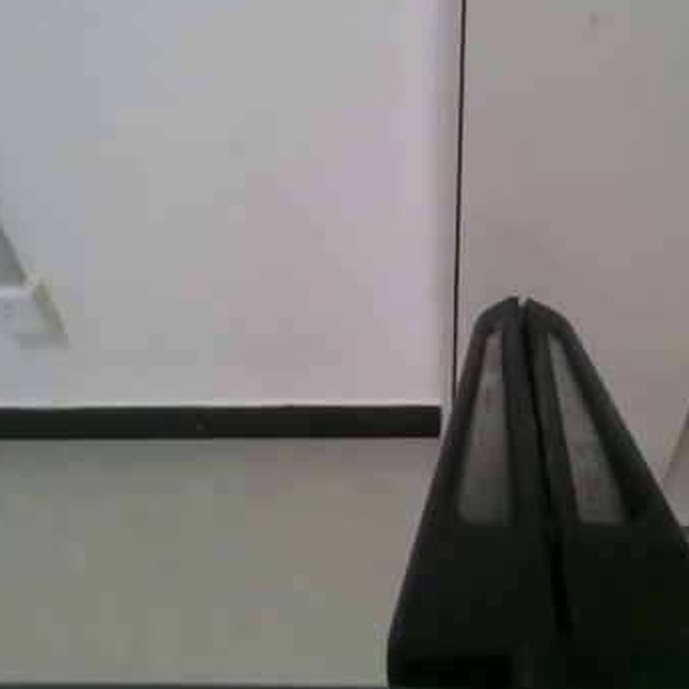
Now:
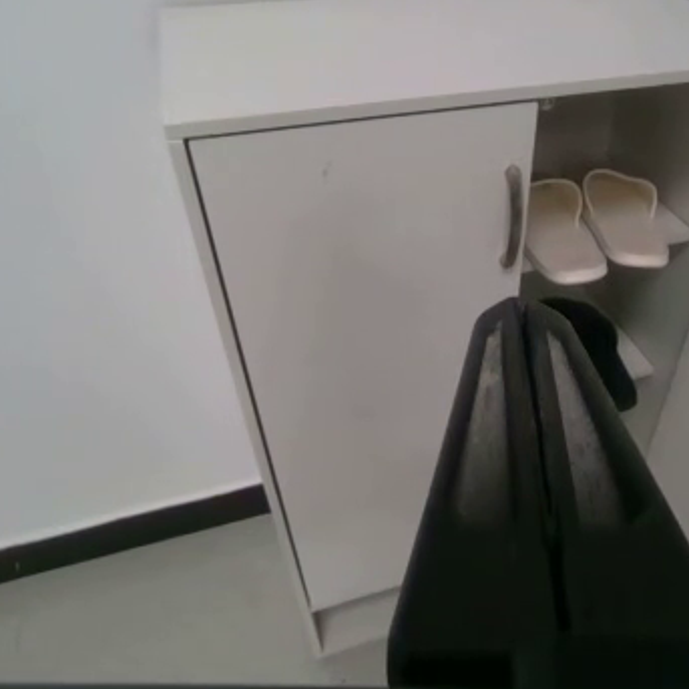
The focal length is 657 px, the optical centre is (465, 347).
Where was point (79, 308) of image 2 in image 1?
[309, 191]
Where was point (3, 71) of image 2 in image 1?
out of view
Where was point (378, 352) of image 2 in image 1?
[601, 250]
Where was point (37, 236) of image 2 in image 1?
[290, 112]
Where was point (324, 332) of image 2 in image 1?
[554, 213]
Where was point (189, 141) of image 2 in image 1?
out of view
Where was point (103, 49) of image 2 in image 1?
out of view
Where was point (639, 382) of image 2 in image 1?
out of view
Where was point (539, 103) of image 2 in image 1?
out of view
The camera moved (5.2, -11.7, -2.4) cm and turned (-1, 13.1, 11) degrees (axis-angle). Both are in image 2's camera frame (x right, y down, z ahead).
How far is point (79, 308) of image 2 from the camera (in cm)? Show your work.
In image 1: (309, 191)
Lens distortion: small
With the camera's turn undone = (309, 191) rotated by (1, -13.1, -11) degrees = (106, 215)
Disparity in y = 215 - 308 = -93 px
Pixels from centre = 215 - 347 = -132 px
Depth = (focal length * move down - pixels from centre * move ahead) / disparity = (657 * (-11.7) - (-132) * (-2.4)) / (-93) = (-7686.9 - 316.8) / (-93) = -8003.7 / (-93) = 86.1 cm
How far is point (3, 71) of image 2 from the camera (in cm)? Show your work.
In image 1: out of view, so can't triangulate
Depth by eye ≈ 67.2 cm
